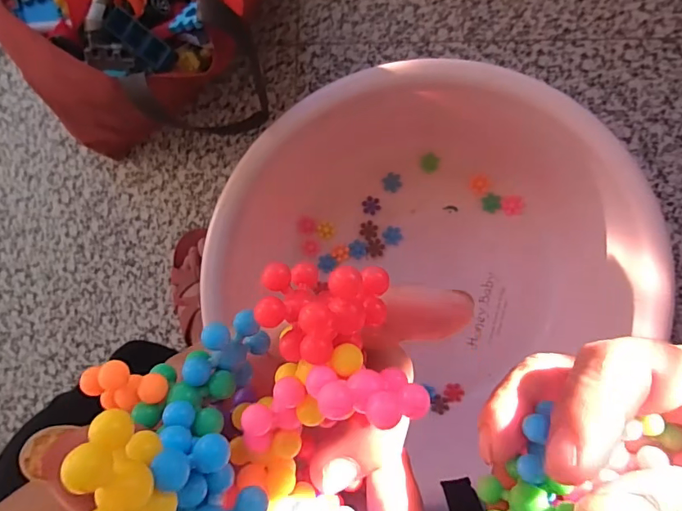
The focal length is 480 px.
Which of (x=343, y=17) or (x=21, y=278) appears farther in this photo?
(x=21, y=278)

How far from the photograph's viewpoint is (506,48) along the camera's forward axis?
64.1cm

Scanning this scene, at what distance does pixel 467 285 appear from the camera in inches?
26.91

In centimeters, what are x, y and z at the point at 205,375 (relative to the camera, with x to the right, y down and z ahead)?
(-3.5, 3.1, 12.4)

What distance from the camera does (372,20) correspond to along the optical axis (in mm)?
659

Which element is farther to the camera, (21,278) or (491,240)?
(21,278)

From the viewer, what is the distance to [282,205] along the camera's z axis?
0.642m

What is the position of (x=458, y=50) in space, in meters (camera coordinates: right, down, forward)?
(0.159, -0.278, 0.653)

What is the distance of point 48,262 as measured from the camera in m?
0.751

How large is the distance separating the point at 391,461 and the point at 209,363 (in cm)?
6.2

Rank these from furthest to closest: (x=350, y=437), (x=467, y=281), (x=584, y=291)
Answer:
(x=467, y=281), (x=584, y=291), (x=350, y=437)

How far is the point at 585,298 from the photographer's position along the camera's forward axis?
2.039 feet

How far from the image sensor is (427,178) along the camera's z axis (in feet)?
2.197

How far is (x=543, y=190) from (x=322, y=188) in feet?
0.949

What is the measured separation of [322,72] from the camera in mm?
671

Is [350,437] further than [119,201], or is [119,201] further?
[119,201]

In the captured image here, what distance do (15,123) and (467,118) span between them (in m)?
0.679

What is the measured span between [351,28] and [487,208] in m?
0.311

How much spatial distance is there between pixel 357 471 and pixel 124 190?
2.290 ft

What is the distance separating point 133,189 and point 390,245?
396mm

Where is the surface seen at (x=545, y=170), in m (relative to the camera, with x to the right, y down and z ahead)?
(0.259, -0.108, 0.614)

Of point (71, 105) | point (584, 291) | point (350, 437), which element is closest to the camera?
point (350, 437)

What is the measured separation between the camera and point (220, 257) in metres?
0.539
